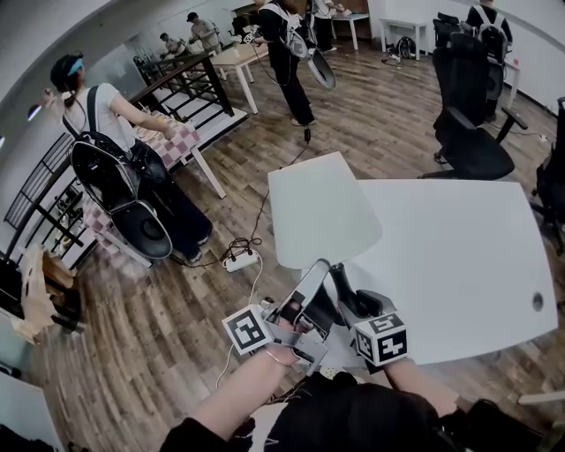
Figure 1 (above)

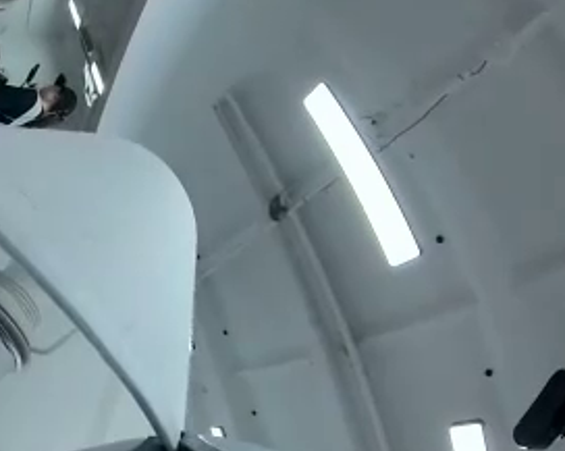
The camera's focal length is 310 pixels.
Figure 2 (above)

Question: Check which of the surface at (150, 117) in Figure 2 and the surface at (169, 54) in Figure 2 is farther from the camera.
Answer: the surface at (150, 117) in Figure 2

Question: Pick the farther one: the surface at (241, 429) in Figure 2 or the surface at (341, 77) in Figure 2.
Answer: the surface at (241, 429) in Figure 2

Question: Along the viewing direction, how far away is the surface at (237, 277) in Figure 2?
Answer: 11.6 ft

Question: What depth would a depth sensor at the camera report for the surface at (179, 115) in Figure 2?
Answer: 10.9 ft

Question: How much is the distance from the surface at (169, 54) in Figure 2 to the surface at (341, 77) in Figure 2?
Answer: 5.0 ft

